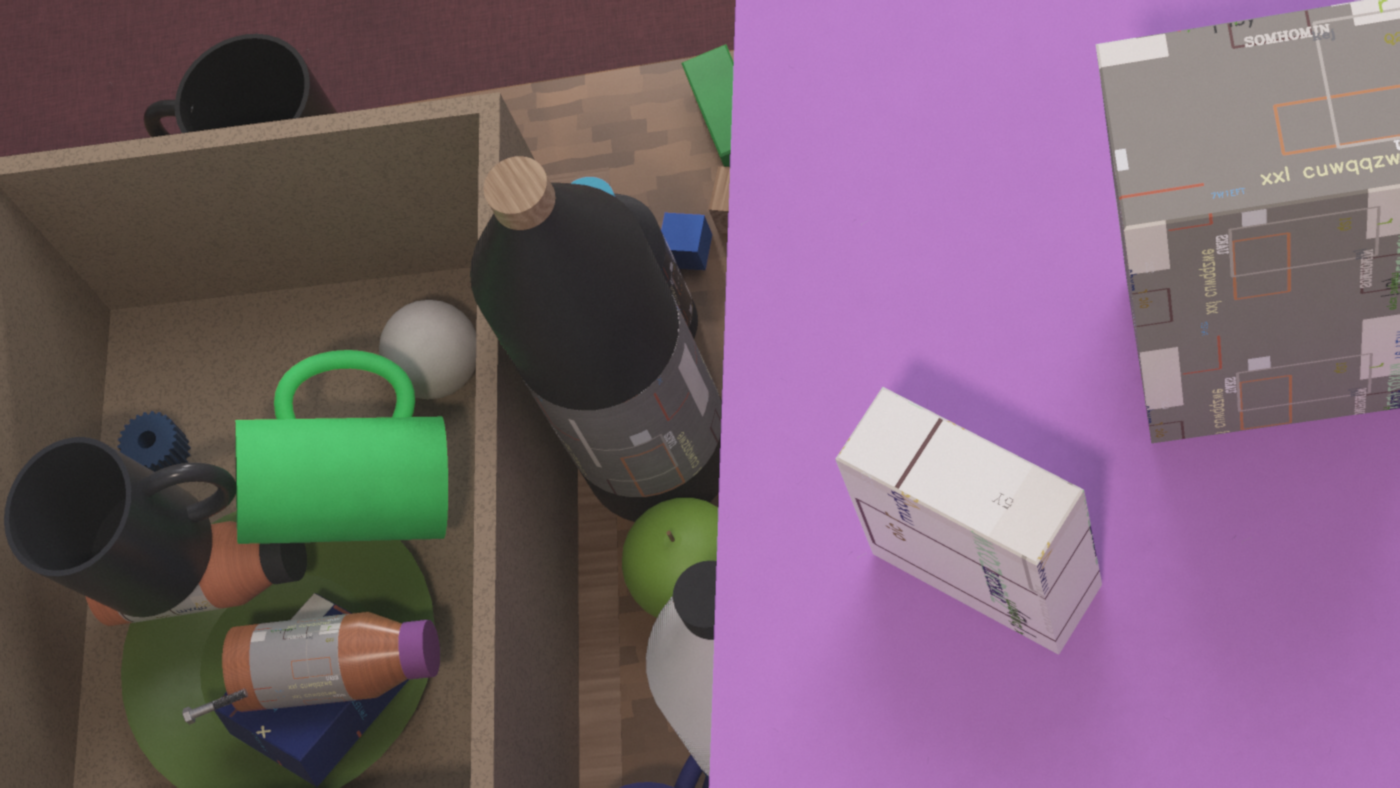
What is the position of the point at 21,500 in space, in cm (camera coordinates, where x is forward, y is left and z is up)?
(140.0, 35.5, -5.6)

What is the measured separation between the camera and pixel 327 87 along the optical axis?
2.464m

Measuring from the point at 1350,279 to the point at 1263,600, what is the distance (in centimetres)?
12.1

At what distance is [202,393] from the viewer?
157.9 centimetres

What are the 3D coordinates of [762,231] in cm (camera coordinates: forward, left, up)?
(94.7, -2.2, 5.7)

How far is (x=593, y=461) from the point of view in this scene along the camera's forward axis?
4.650 feet

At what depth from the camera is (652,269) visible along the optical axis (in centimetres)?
130.5

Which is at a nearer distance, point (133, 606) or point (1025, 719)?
point (1025, 719)

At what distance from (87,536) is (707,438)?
34.2 centimetres

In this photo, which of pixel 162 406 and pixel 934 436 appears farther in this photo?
pixel 162 406

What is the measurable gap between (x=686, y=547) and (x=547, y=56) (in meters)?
1.098

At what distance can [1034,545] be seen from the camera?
2.592 ft

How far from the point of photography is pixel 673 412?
4.549 feet

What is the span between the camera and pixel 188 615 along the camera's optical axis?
1.508 m

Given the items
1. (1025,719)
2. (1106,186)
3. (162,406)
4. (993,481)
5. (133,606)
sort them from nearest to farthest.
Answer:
(993,481) → (1025,719) → (1106,186) → (133,606) → (162,406)

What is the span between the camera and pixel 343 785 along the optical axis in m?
1.457

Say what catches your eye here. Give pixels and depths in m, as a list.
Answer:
- bottle (326, 659): 1.386 m

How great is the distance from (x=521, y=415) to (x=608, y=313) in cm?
13.6
